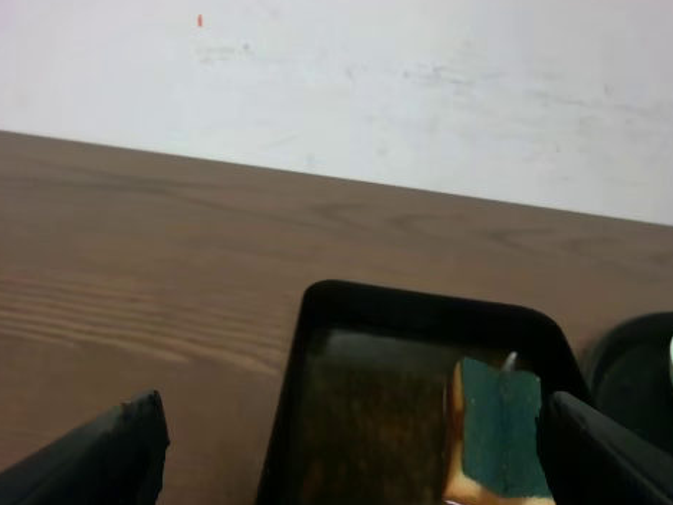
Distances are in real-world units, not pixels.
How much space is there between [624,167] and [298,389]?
0.510 metres

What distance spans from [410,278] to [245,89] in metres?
0.305

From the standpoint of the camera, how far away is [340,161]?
1.954 ft

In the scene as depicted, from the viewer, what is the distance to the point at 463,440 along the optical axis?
0.251 meters

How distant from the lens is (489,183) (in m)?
0.596

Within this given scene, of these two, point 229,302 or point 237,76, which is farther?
point 237,76

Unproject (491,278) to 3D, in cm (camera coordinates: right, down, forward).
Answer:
(15.0, 2.5, 44.8)

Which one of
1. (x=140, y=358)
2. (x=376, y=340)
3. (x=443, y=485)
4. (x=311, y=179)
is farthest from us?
(x=311, y=179)

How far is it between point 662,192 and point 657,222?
0.046 meters

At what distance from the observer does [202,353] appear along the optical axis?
12.83 inches

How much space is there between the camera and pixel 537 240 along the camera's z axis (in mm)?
527

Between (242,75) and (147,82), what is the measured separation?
0.117 meters

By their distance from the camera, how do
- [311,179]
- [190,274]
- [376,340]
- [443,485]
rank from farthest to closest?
[311,179], [190,274], [376,340], [443,485]

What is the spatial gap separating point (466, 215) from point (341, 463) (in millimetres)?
375

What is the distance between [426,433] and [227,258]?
0.774ft

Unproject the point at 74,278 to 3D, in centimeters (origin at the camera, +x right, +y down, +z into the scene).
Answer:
(-20.9, 2.1, 37.8)

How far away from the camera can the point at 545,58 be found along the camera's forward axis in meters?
0.511

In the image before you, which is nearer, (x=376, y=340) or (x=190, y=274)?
(x=376, y=340)

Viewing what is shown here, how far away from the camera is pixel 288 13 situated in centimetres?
50.7

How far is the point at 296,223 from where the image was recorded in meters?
0.496

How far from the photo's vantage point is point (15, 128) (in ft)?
2.002

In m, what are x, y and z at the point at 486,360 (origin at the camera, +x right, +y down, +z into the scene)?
(0.113, 0.081, 0.346)

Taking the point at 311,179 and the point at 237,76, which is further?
the point at 311,179
